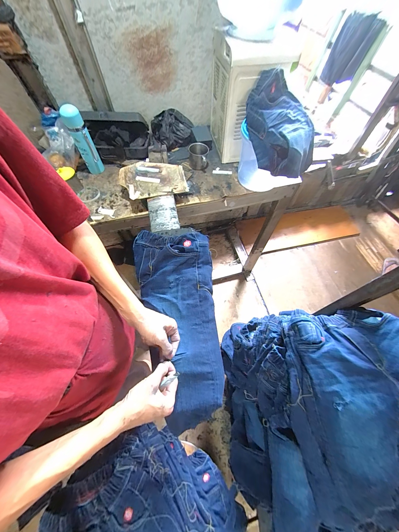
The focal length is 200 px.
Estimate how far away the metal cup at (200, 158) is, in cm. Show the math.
Edge pixels: (198, 142), (198, 170)
Actual size: about 11.9 cm
Size in the image = 170 - 142 = 28 px
Depth = focal length * actual size / size in the image = 200 * 11.9 / 28 = 85.0 cm
